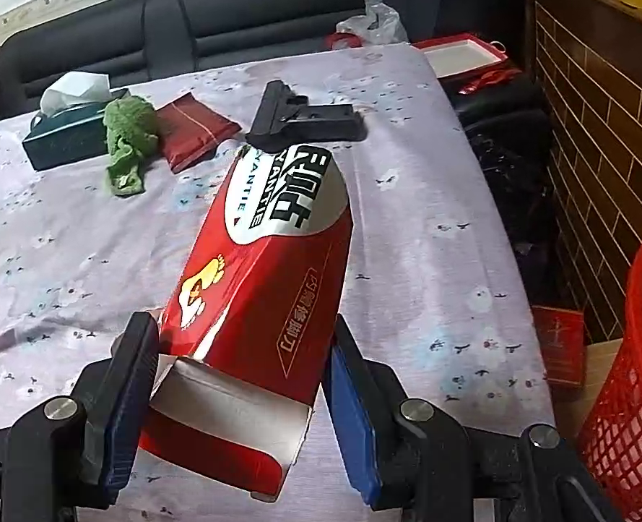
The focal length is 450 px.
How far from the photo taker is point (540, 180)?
0.918 metres

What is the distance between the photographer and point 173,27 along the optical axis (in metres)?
1.321

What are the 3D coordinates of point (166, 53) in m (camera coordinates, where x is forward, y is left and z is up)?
(1.359, 0.523, 0.725)

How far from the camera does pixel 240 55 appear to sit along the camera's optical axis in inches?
52.70

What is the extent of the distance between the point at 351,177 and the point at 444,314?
0.167m

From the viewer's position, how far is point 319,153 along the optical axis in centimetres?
11.3

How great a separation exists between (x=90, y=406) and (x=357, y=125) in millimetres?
393

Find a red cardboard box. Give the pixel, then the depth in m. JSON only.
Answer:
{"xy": [263, 280], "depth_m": 0.100}

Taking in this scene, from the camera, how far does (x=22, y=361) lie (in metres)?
0.261

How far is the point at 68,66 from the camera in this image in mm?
1420

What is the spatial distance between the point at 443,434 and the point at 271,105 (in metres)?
0.448

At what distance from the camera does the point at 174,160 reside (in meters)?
0.435

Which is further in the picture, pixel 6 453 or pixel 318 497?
pixel 318 497

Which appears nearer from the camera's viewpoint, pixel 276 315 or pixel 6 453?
pixel 6 453

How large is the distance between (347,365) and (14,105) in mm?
2031

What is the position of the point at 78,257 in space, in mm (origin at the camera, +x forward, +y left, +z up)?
(349, 211, 0)

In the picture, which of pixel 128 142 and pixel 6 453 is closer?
pixel 6 453

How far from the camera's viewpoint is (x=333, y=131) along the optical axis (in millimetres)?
425
